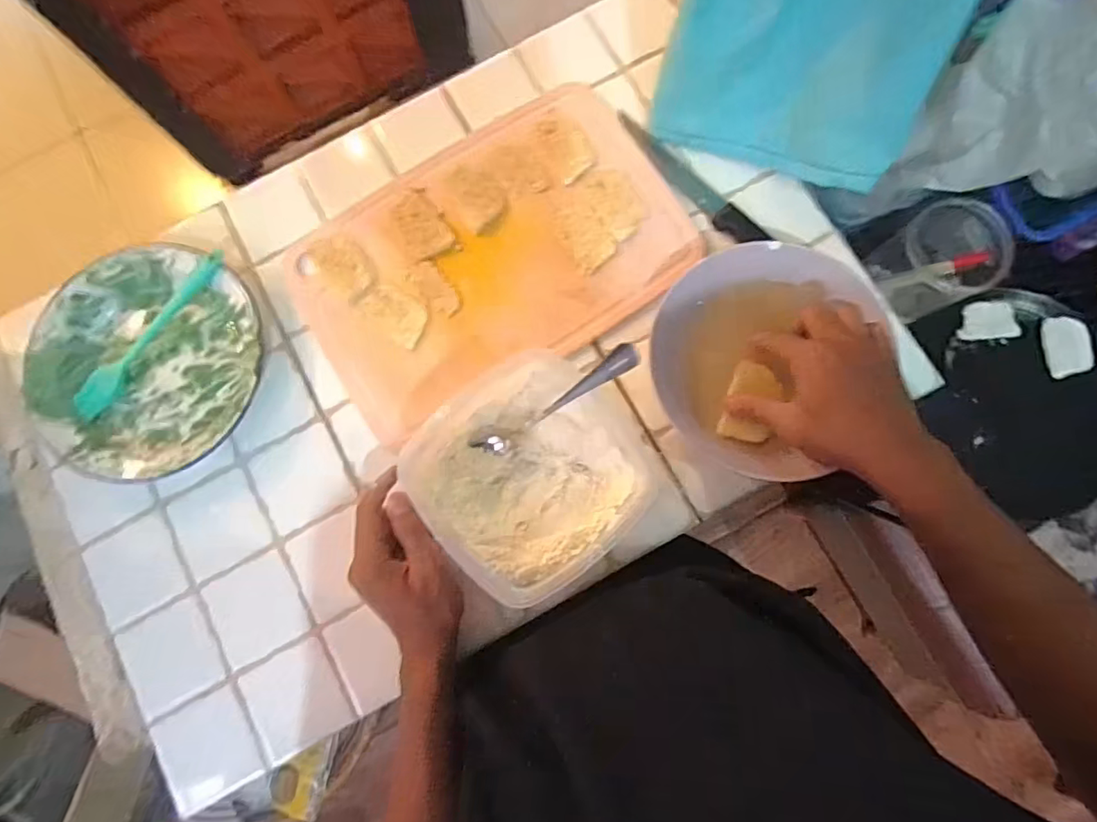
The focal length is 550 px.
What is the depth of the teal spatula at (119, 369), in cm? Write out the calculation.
Endpoints: (212, 253), (77, 419)
Actual span ≈ 19.4 cm
Span in pixels = √((212 − 77)² + (419 − 253)²) = 214 px
Depth = focal length × actual span ÷ span in pixels = 550 × 19.4 ÷ 214 = 49.9 cm
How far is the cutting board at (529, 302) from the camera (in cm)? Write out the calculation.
Endpoints: (327, 360), (653, 165)
Actual span ≈ 35.6 cm
Span in pixels = √((653 − 327)² + (360 − 165)²) = 380 px
Depth = focal length × actual span ÷ span in pixels = 550 × 35.6 ÷ 380 = 51.5 cm
